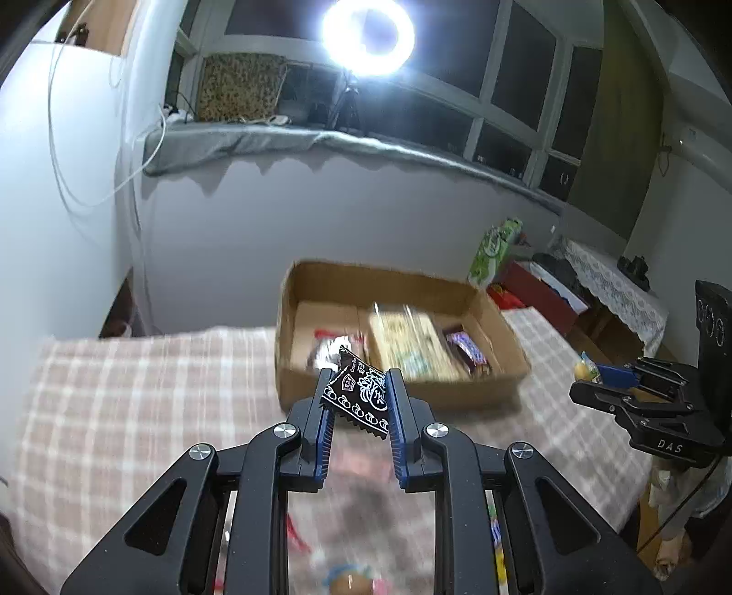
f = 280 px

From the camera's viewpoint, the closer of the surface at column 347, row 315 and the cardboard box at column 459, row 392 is the cardboard box at column 459, row 392.
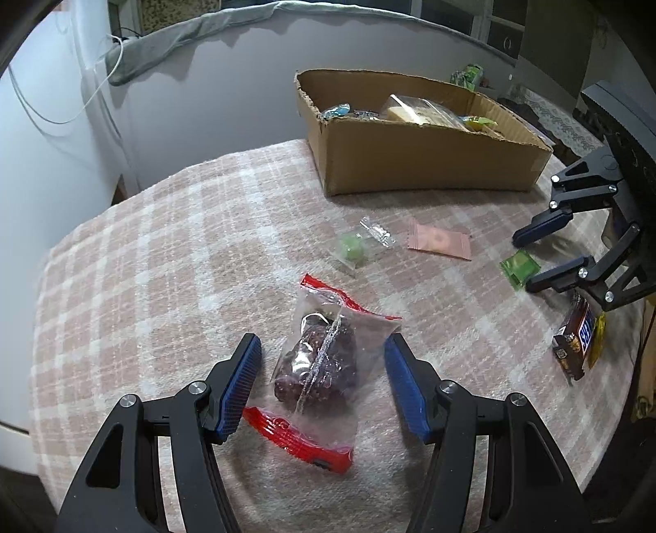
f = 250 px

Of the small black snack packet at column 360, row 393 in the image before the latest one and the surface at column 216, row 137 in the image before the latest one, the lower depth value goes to the small black snack packet at column 360, row 393 in the image before the latest one.
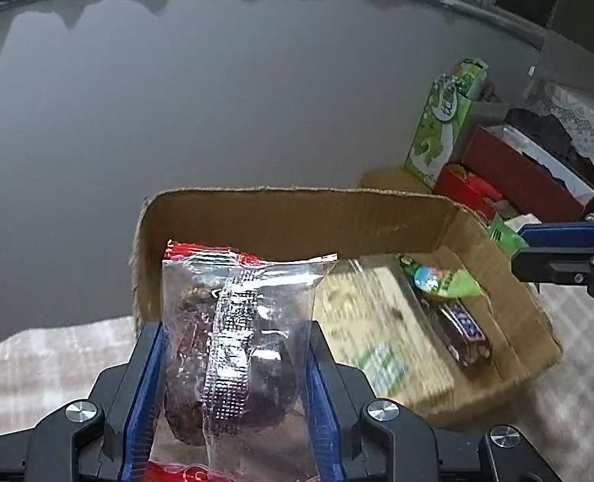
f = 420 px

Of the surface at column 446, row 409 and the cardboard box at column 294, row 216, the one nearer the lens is the surface at column 446, row 409.
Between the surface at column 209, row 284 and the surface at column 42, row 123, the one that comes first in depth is the surface at column 209, row 284.
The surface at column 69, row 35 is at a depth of 17 inches.
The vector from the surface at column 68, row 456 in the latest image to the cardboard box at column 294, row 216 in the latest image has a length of 10 inches.
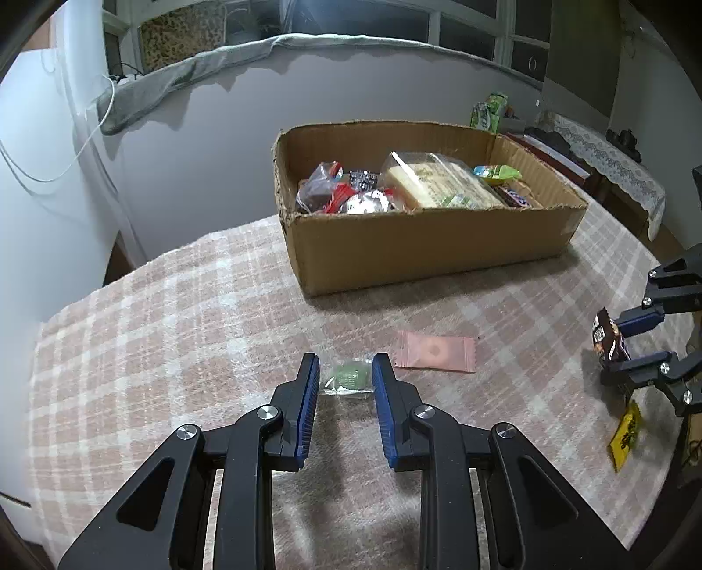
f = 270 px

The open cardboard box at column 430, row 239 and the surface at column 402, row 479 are 5 inches apart.
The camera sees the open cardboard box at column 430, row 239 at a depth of 6 inches.
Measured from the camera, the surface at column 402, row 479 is 4 inches away.
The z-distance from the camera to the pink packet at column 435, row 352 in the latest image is 6 inches.
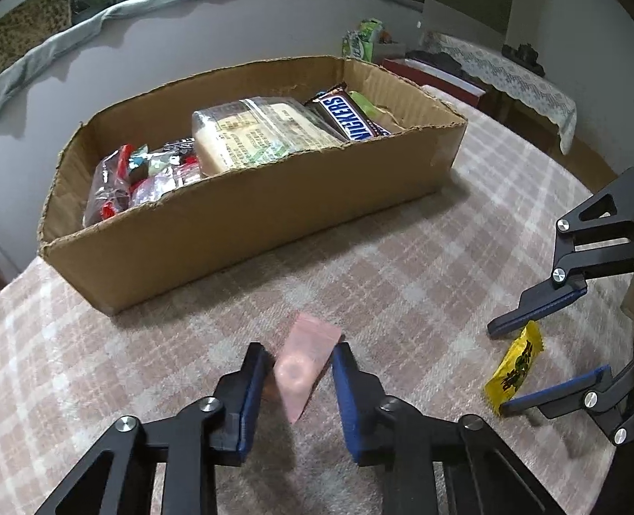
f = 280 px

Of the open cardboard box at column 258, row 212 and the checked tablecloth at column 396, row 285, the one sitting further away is the checked tablecloth.
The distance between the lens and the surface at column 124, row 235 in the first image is 19 inches.
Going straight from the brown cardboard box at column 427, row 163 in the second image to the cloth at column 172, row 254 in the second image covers 8 inches.
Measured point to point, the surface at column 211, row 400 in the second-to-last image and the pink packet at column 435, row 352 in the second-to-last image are 5 inches apart.
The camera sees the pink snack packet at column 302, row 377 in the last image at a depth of 5 inches.
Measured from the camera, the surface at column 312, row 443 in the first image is 3 inches away.
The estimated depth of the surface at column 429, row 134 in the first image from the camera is 54 inches.
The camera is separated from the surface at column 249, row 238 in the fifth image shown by 5 inches.
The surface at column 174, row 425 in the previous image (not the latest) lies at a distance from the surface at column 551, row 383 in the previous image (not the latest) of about 9 inches.
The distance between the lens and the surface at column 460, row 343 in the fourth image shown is 6 inches.
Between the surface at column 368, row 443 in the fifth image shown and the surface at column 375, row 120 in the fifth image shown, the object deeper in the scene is the surface at column 375, row 120 in the fifth image shown.
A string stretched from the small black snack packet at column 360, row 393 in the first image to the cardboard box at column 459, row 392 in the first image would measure 7 inches.
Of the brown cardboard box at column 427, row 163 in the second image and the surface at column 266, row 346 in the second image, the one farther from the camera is the brown cardboard box at column 427, row 163 in the second image.
